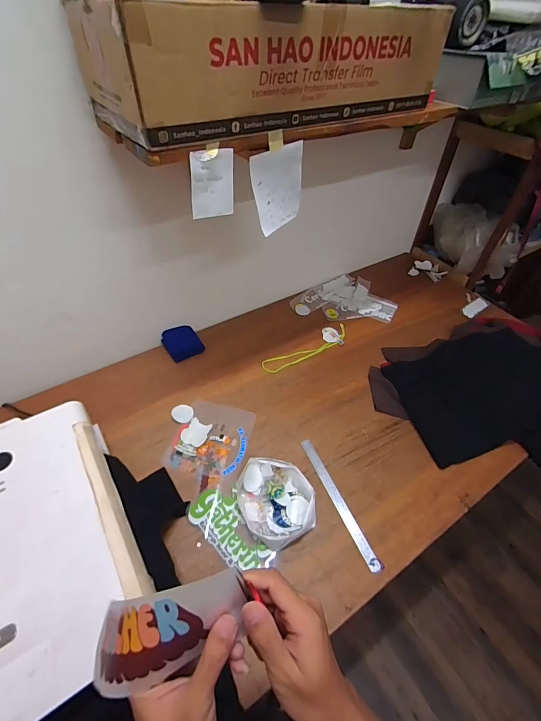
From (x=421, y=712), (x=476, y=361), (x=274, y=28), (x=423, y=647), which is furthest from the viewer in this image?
(x=423, y=647)

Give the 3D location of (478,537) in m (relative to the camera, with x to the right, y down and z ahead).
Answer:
(0.929, 0.792, 1.532)

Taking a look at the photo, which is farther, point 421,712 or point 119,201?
point 421,712

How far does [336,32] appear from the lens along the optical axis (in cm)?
54.6

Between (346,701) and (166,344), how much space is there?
100.9cm

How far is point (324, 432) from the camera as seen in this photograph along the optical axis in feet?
3.14

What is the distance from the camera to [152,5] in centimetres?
41.2

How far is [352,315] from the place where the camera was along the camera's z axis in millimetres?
1310

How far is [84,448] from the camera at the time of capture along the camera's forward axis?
28.10 inches

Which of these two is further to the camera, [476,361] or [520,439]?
[476,361]

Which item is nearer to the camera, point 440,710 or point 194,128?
point 194,128

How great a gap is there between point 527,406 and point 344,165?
0.97 meters

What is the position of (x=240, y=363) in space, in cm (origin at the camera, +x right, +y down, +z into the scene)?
(-9.6, 1.1, 111.8)

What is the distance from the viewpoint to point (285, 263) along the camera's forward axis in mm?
1307

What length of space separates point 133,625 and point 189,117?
61.6 centimetres

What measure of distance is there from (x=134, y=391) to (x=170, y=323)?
261 millimetres

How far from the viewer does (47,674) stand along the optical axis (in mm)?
486

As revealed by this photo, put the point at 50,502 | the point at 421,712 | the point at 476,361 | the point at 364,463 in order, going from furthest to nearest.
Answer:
1. the point at 421,712
2. the point at 476,361
3. the point at 364,463
4. the point at 50,502

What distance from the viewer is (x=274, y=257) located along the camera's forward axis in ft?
4.14

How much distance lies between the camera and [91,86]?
60.7 cm

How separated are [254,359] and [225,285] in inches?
11.39

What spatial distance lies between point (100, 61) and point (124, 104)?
0.278 ft

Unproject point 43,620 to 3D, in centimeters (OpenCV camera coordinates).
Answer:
(-34.6, 39.7, 52.3)
